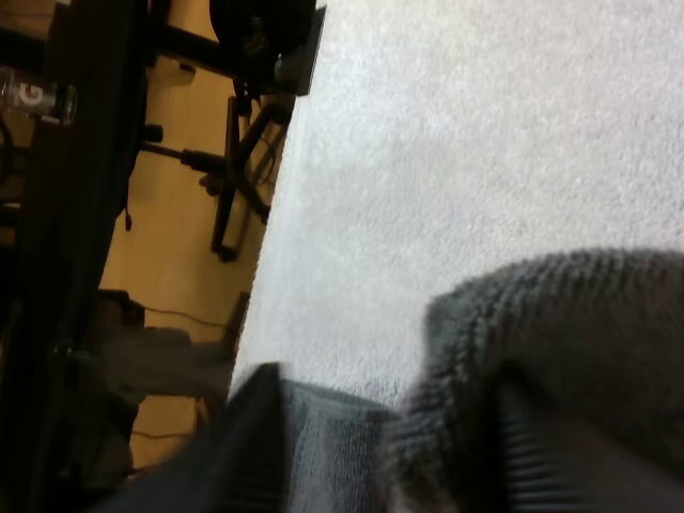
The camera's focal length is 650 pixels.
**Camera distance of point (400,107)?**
about 16.4 inches

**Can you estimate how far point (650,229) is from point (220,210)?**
about 88.2 inches

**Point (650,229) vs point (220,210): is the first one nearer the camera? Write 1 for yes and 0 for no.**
1

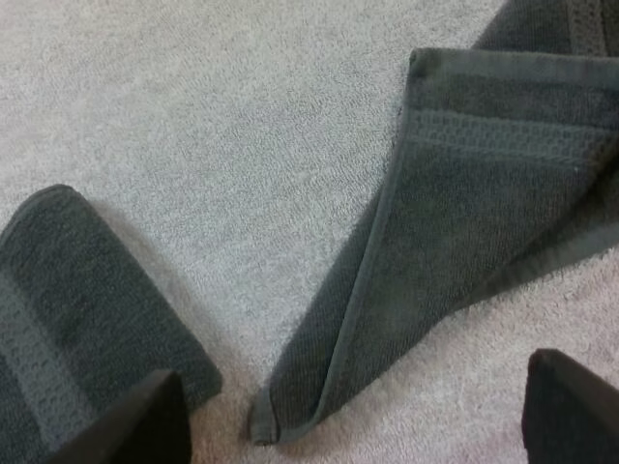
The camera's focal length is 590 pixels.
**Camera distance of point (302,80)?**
about 12.9 inches

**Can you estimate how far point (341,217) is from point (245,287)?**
about 2.4 inches

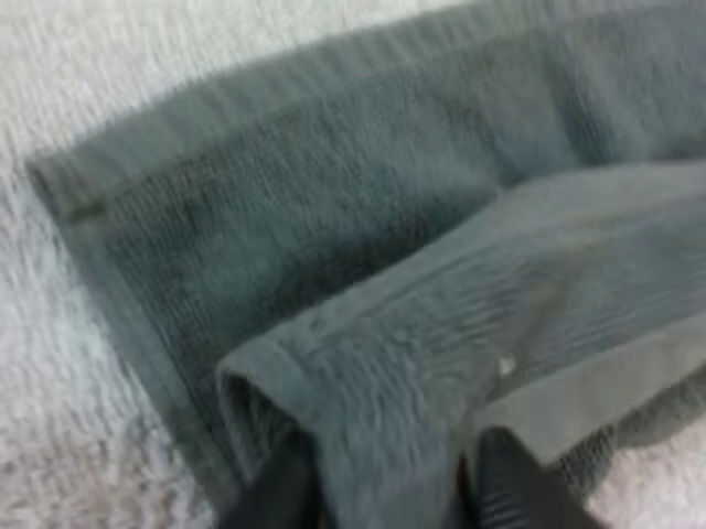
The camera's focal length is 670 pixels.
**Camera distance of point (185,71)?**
about 6.4 inches

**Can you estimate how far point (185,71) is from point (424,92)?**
about 2.4 inches

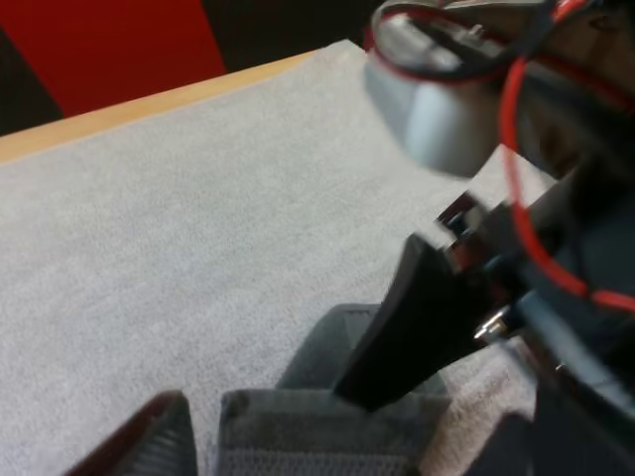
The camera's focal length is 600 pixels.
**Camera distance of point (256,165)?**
about 22.1 inches

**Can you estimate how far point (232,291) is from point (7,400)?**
about 6.3 inches

